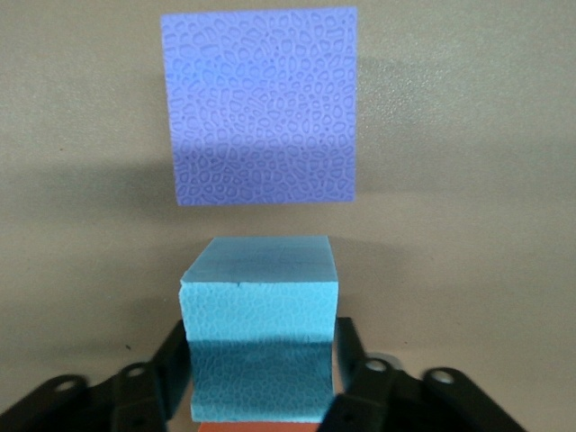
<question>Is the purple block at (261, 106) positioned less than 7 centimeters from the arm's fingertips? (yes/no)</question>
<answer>no</answer>
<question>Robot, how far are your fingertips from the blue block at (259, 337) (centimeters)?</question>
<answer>3.8 centimeters</answer>
